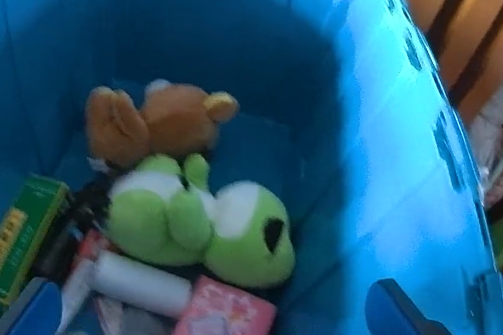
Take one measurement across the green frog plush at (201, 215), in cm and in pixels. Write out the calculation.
Physical size ≈ 18.7 cm
Edges: (110, 192), (290, 239)
Size in pixels = sqrt((290 - 110)^2 + (239 - 192)^2) = 186 px
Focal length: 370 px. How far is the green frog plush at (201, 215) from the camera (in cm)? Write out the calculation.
Depth = focal length * physical size / size in pixels = 370 * 18.7 / 186 = 37.2 cm
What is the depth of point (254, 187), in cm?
39.5
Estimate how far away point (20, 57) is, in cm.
33.4
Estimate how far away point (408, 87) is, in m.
0.25
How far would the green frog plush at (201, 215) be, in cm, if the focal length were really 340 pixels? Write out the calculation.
Depth = focal length * physical size / size in pixels = 340 * 18.7 / 186 = 34.2 cm
